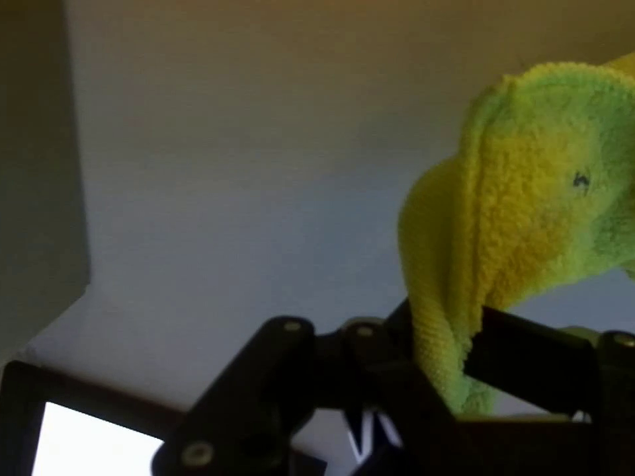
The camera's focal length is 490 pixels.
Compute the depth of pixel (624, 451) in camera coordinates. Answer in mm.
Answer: 73 mm
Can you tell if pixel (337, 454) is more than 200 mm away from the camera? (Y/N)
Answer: N
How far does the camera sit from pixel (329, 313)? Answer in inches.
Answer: 12.5 in
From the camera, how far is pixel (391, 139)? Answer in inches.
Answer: 9.5 in
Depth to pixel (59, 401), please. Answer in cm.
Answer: 45.0 cm
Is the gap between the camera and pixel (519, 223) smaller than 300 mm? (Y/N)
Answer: Y
